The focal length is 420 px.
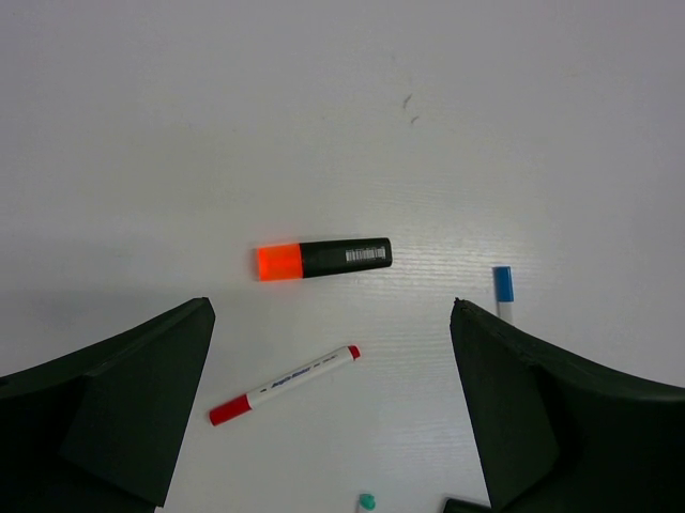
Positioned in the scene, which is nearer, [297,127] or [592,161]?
[297,127]

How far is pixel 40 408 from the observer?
0.067 meters

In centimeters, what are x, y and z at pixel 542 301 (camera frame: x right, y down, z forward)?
(17.3, 4.0, 37.0)

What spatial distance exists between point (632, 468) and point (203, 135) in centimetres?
32.6

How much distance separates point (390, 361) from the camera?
1.122ft

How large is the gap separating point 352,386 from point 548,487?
0.266 m

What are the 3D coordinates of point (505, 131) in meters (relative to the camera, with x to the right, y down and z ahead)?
(0.141, -0.111, 0.370)

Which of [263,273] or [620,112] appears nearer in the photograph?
[263,273]

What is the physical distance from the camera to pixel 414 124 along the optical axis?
354 millimetres

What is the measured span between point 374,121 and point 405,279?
13.4 cm

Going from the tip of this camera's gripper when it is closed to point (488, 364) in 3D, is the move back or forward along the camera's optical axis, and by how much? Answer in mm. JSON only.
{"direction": "back", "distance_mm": 39}

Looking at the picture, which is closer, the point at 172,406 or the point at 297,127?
the point at 172,406

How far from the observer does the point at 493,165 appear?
1.201 feet

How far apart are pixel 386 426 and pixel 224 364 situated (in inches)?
5.49

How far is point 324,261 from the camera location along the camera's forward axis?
321 mm

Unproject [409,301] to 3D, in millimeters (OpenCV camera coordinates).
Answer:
(52, 37, 347)

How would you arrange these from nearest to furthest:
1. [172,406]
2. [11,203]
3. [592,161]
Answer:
[172,406] → [11,203] → [592,161]

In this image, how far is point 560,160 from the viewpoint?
379 mm

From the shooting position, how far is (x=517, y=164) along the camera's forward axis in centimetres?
37.0

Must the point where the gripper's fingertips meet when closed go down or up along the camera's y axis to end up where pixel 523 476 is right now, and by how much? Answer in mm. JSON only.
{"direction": "down", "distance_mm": 28}

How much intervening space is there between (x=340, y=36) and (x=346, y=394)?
292 mm

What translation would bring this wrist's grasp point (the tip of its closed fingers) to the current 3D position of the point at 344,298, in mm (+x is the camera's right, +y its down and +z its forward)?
(5, 15, 188)

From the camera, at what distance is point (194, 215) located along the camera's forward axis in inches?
12.49

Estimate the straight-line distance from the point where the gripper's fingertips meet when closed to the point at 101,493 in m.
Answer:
0.083

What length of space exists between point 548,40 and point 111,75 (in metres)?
0.373

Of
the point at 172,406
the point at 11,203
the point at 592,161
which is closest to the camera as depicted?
the point at 172,406

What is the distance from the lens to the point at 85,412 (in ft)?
0.256
